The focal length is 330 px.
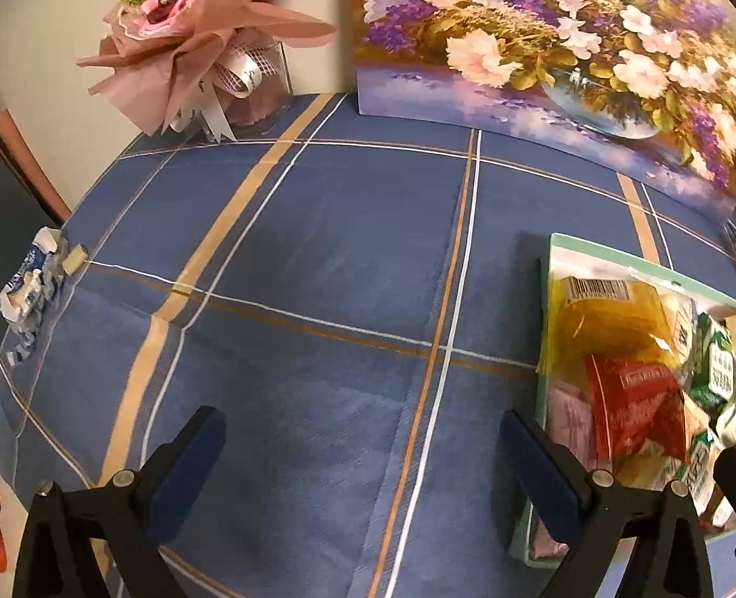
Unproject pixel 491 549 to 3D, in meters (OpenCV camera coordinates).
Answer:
(0.076, 0.149, 0.142)

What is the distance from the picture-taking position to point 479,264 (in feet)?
0.809

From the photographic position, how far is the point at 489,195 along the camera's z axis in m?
0.286

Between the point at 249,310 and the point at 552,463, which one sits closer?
the point at 552,463

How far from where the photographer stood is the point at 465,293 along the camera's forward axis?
0.234 m

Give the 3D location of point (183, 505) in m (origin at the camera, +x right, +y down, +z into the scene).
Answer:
(-0.050, 0.055, 0.064)

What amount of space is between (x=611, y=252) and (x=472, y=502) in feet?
0.713

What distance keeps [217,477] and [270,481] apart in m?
0.041

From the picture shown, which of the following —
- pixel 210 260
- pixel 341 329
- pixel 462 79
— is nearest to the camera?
pixel 341 329

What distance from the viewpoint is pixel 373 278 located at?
0.812 feet

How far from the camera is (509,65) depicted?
274 mm

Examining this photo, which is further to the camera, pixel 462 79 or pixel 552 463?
pixel 462 79

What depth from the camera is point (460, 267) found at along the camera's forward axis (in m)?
0.247

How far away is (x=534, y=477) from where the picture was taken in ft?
0.248

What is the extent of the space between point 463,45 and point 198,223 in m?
0.356

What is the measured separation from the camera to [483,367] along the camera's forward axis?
204 millimetres

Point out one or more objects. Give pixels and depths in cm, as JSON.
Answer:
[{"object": "blue plaid tablecloth", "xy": [309, 270], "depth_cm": 25.8}]

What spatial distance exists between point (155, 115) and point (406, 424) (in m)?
0.406
